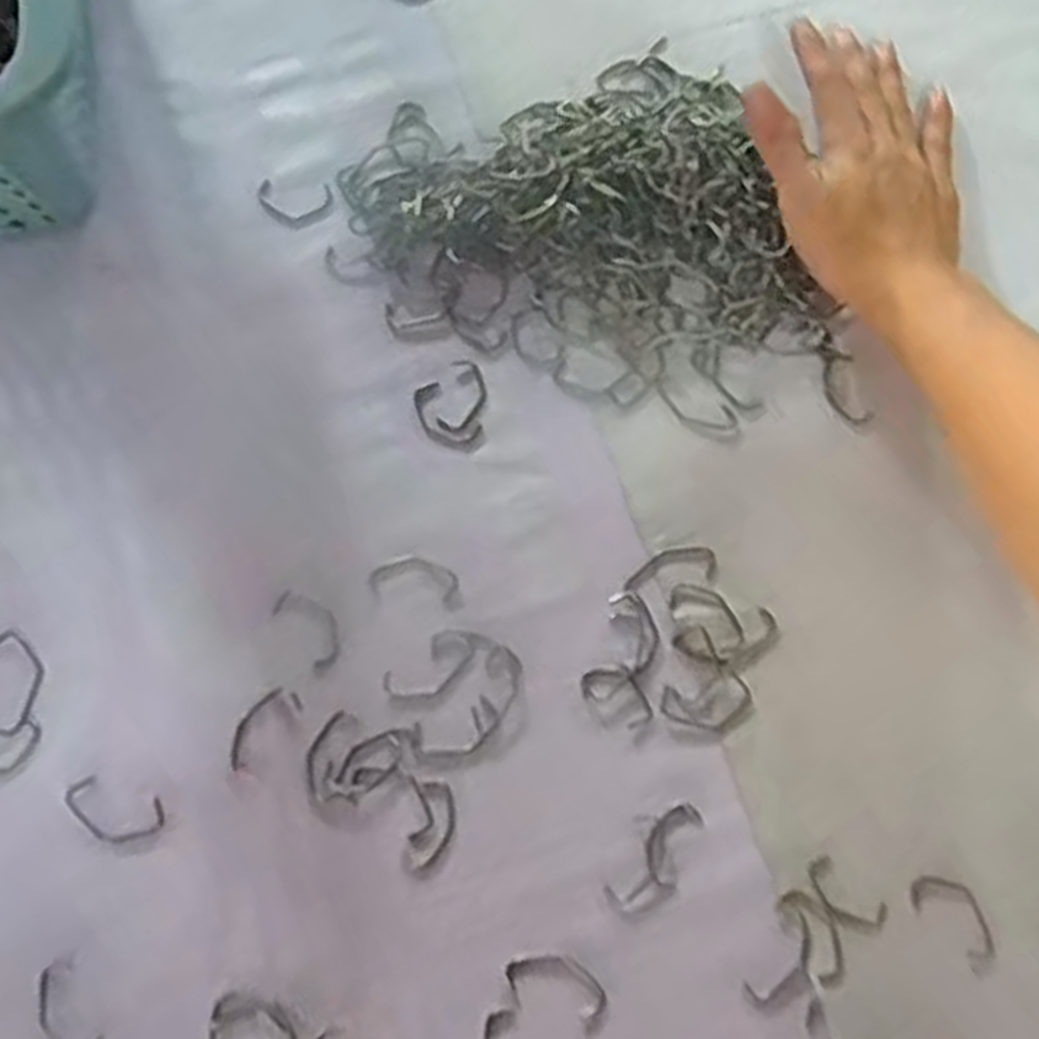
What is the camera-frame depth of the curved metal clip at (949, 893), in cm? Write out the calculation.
Edges: (917, 877), (995, 957)
Real size across the line of sight ~ 4.3 cm
Apparent size = sqrt((995 - 917)**2 + (957 - 877)**2) = 112 px
Focal length ~ 1090 px
Distance = focal length * real size / apparent size = 1090 * 4.3 / 112 = 41.8 cm
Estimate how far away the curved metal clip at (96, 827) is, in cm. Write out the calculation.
Edges: (63, 794), (165, 826)
Real size across the line of sight ~ 4.2 cm
Apparent size = sqrt((165 - 63)**2 + (826 - 794)**2) = 107 px
Distance = focal length * real size / apparent size = 1090 * 4.2 / 107 = 42.8 cm
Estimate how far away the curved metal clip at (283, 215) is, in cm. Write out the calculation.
Edges: (256, 196), (334, 202)
Real size across the line of sight ~ 3.7 cm
Apparent size = sqrt((334 - 256)**2 + (202 - 196)**2) = 78 px
Distance = focal length * real size / apparent size = 1090 * 3.7 / 78 = 51.7 cm
